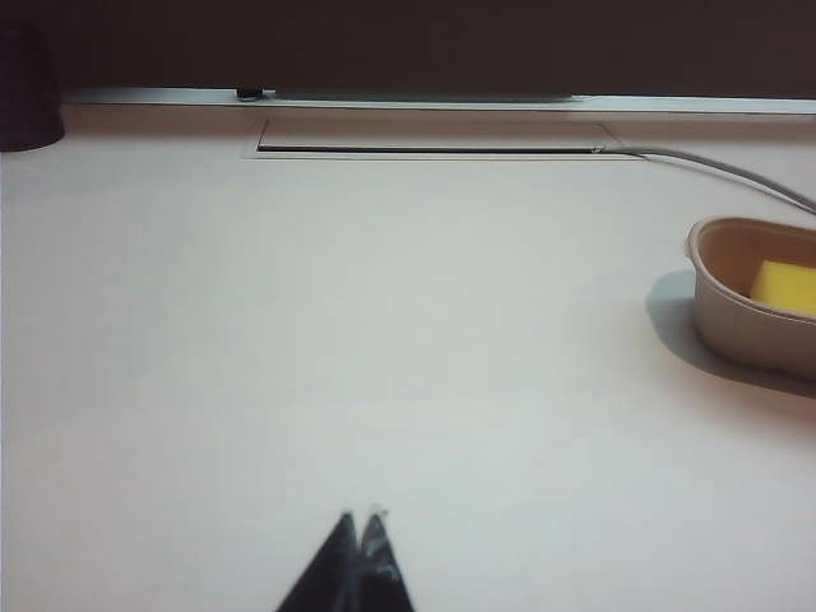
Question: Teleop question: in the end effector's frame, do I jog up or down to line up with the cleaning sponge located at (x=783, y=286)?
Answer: down

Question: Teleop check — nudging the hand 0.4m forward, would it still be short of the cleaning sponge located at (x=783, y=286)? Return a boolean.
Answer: false

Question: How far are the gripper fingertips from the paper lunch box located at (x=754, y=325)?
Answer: 276mm

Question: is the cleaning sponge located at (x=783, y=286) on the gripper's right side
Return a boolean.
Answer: true

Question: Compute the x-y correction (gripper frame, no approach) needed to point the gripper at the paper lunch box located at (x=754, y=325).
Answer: right 180mm, then down 74mm

